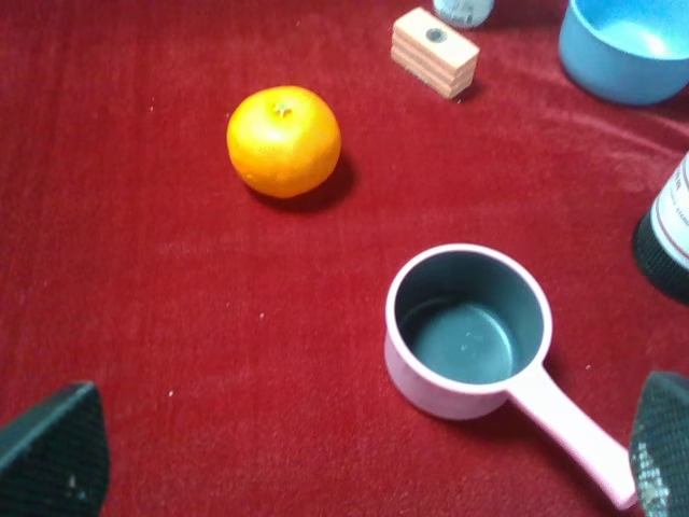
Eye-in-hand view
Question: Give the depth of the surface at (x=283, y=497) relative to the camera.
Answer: 35.3 centimeters

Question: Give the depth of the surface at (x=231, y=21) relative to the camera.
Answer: 55.6 centimeters

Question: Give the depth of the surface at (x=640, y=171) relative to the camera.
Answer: 48.1 centimeters

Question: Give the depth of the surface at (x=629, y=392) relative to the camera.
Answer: 39.1 centimeters

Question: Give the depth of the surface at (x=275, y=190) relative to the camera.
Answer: 43.6 centimeters

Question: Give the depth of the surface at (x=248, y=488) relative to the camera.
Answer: 35.5 centimeters

